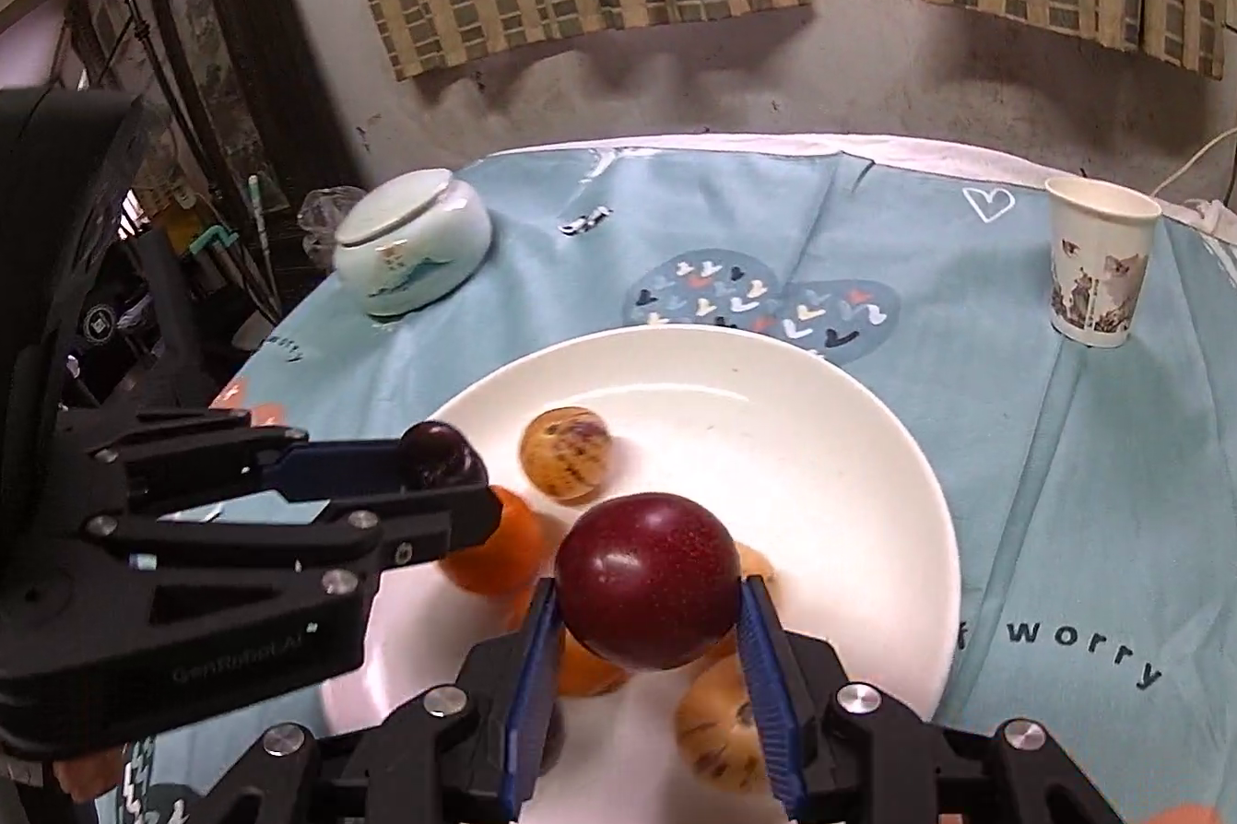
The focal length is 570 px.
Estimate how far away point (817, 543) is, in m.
0.213
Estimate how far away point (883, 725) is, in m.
0.067
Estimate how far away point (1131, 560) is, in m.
0.171
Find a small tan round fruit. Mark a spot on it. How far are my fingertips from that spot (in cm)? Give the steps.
Where the fingertips would meet: pixel (659, 606), depth ≈ 12.9 cm
Small tan round fruit: pixel (567, 444), depth ≈ 23.4 cm
Forward = object depth − fingertip depth = 23.4 − 12.9 = 10.5 cm
Right of the fingertips ≈ -3.8 cm
Down from the fingertips ≈ -3.9 cm
Distance = √(forward² + right² + down²) = √(10.5² + (-3.8)² + (-3.9)²) = 11.8 cm
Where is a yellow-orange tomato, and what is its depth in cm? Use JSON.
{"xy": [489, 570], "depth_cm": 21.2}
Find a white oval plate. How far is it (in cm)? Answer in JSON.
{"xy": [741, 424], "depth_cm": 25.5}
